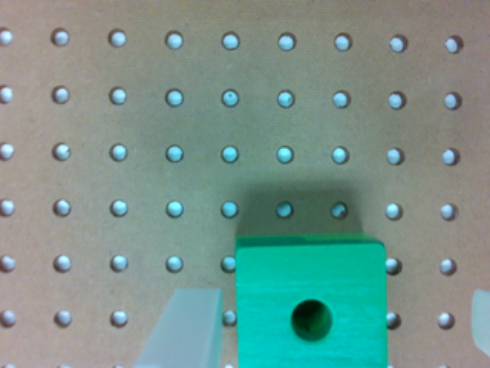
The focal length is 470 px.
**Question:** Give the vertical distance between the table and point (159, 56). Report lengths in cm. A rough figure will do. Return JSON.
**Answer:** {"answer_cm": 0}

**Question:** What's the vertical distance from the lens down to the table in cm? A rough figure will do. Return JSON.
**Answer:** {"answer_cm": 22}

